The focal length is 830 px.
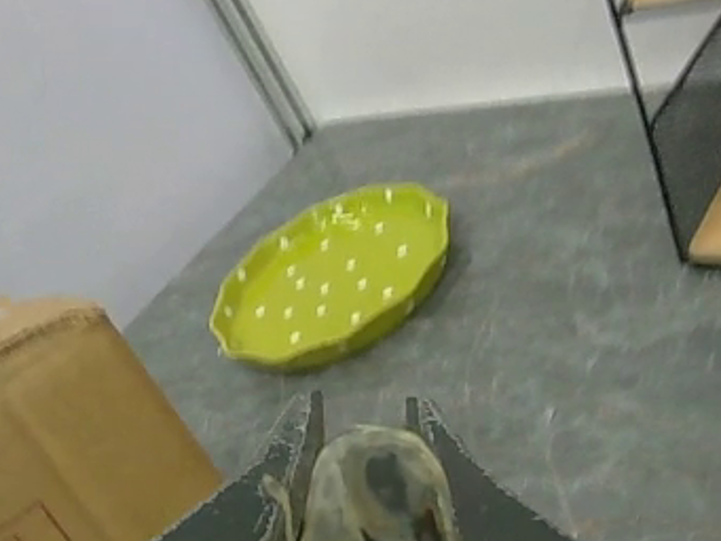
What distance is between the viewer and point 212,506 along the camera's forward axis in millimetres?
95

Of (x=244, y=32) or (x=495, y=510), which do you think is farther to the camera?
(x=244, y=32)

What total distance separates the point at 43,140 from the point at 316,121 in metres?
0.312

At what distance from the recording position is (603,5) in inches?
26.08

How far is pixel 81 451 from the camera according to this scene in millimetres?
194

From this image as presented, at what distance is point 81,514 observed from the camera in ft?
0.635

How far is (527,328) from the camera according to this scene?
1.624 feet

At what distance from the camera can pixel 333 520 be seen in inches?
3.35

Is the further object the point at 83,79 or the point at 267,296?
the point at 83,79

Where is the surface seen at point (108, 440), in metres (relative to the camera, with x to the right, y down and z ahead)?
(-0.060, 0.041, 0.197)

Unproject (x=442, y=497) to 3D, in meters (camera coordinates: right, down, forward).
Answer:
(0.010, 0.026, 0.094)

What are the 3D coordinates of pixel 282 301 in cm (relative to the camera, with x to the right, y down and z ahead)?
(-6.0, 2.4, 63.5)

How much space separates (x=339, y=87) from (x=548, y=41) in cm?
26.4

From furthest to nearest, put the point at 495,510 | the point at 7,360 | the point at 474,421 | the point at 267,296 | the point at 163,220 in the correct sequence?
the point at 163,220 → the point at 267,296 → the point at 474,421 → the point at 7,360 → the point at 495,510

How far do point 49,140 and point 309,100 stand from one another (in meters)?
0.296

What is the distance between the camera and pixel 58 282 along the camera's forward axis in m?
0.778

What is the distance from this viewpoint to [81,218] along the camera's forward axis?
2.606 ft

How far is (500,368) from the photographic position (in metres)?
0.479

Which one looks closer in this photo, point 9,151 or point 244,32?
point 9,151

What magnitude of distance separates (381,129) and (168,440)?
0.655 m

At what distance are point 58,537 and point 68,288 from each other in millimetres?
633

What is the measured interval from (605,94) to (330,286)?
28.1 cm

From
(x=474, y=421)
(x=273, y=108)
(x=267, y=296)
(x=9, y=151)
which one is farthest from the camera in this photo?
(x=273, y=108)
